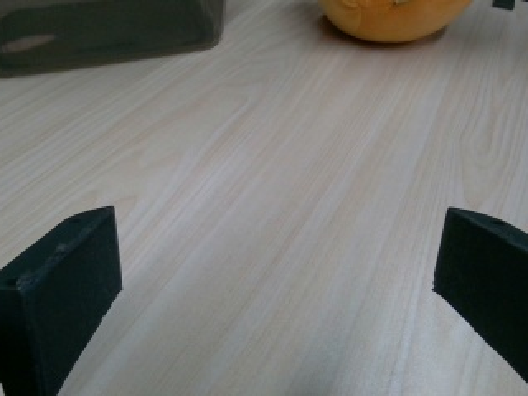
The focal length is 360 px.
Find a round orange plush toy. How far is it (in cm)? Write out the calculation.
Pixel: (385, 20)
Opposite edges: (330, 21), (451, 21)
Apparent span = 451 - 330 = 121 px
Physical span ≈ 9.9 cm
Distance = focal length * physical span / apparent span = 360 * 9.9 / 121 = 29.5 cm
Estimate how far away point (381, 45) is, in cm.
32.2
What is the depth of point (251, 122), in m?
0.247
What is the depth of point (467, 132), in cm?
24.8
